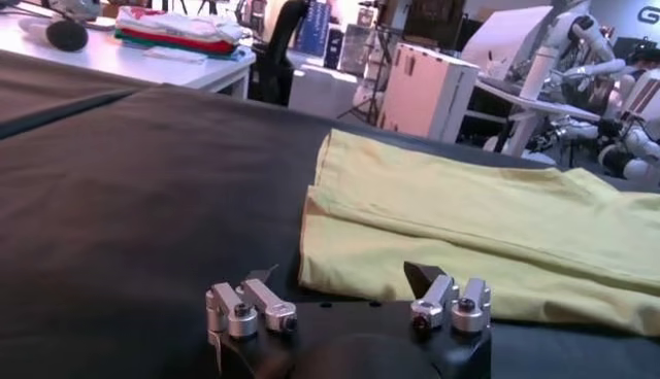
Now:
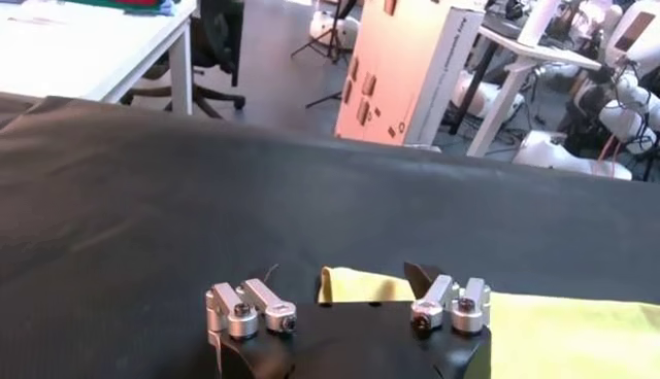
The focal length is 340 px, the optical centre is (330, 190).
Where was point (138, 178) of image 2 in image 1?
[208, 114]
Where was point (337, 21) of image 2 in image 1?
[376, 92]
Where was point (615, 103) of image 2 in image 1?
[636, 160]
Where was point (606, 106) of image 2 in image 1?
[629, 164]
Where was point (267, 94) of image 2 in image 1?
hidden
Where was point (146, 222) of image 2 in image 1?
[210, 127]
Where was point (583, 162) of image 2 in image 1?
hidden
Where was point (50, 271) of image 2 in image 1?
[165, 132]
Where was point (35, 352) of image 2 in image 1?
[160, 149]
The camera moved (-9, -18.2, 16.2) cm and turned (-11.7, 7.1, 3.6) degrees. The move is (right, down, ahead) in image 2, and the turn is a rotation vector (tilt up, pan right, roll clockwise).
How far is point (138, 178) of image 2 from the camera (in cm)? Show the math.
In image 1: (208, 114)
Lens distortion: small
Corrected for the turn = (208, 114) rotated by (11.7, -7.1, -3.6) degrees = (139, 40)
Disparity in y = 40 - 178 = -138 px
Pixels from centre = 40 - 190 = -150 px
Depth = (focal length * move down - pixels from centre * move ahead) / disparity = (340 * (-18.2) - (-150) * 16.2) / (-138) = (-6188 - (-2430)) / (-138) = -3758 / (-138) = 27.2 cm
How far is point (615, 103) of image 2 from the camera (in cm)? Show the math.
In image 1: (636, 160)
Lens distortion: small
Corrected for the turn = (636, 160) rotated by (11.7, -7.1, -3.6) degrees = (574, 77)
Disparity in x = 574 - 615 = -41 px
Pixels from centre = 574 - 330 = 244 px
Depth = (focal length * move right - pixels from centre * move ahead) / disparity = (340 * (-9) - 244 * 16.2) / (-41) = (-3060 - 3952.8) / (-41) = -7012.8 / (-41) = 171.0 cm
